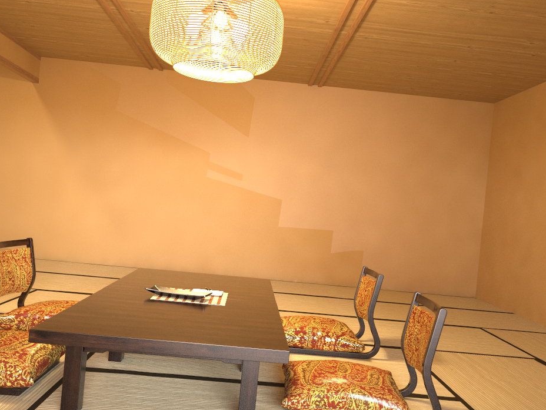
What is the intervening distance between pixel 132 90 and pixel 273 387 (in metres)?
4.89

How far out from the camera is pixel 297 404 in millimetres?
2171

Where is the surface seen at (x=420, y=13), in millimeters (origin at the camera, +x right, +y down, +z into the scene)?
(1139, -1474, 4049)

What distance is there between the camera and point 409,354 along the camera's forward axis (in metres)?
2.55

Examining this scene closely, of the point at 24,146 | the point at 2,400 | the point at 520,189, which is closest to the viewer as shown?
the point at 2,400

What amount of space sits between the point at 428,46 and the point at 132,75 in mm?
3620

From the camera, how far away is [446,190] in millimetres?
6692

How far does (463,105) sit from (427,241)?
1.79 metres

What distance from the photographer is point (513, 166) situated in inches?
238

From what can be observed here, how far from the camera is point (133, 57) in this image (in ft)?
20.0

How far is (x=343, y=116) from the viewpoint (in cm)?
664

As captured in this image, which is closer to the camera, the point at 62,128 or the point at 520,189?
the point at 520,189

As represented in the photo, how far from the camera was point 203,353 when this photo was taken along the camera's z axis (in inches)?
78.4

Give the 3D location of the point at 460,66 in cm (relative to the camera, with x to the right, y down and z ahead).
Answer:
(189, -139, 529)

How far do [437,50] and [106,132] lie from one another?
398cm

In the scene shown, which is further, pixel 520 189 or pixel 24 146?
pixel 24 146

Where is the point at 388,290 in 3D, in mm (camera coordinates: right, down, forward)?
(1464, 1084, 6601)

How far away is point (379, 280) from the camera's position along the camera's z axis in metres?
3.31

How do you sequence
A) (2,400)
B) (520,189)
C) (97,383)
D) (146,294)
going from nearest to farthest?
(2,400) → (97,383) → (146,294) → (520,189)

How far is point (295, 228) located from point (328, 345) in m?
3.39

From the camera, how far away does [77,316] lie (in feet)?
7.32

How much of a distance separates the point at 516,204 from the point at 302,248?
2.53 metres

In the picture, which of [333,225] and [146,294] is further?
[333,225]
